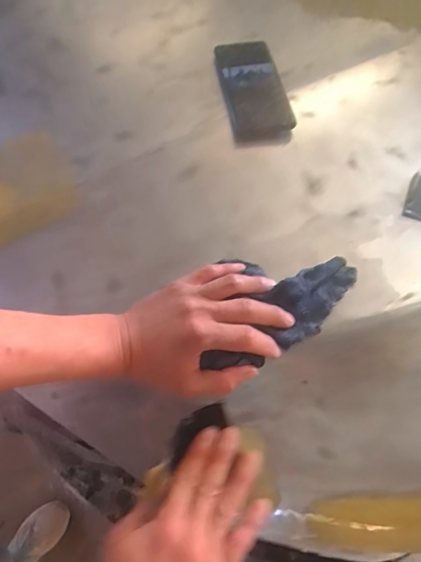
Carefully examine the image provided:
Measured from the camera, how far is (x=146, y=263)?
41.8cm

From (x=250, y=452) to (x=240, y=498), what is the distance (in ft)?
0.130

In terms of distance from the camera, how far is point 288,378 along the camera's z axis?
37.1cm

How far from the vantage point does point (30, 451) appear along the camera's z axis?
4.137ft

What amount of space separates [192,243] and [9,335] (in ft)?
0.698

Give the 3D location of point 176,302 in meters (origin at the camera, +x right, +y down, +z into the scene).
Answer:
(-0.031, 0.020, 0.341)

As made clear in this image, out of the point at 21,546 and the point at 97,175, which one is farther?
the point at 21,546

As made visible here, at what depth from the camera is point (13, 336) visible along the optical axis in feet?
0.927

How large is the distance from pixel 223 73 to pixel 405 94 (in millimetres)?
258

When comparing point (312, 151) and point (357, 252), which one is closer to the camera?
point (357, 252)

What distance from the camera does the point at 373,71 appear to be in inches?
21.04

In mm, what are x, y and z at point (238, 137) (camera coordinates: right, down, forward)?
(35, -180, 467)

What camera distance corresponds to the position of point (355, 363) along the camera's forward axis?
0.374 m

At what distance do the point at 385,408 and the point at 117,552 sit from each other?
277mm

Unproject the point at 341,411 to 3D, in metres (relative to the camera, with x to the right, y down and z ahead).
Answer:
(0.130, 0.130, 0.369)

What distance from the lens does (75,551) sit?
1.126 meters

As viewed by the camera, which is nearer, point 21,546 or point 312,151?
point 312,151

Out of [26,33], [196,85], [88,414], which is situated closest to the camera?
[88,414]

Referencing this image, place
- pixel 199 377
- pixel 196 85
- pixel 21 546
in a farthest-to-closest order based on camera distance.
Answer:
pixel 21 546 > pixel 196 85 > pixel 199 377

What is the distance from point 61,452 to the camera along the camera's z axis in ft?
2.224

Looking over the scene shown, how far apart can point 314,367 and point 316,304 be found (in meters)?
0.062

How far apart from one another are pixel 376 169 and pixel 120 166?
0.317 metres

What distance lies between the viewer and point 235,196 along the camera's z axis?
1.445ft
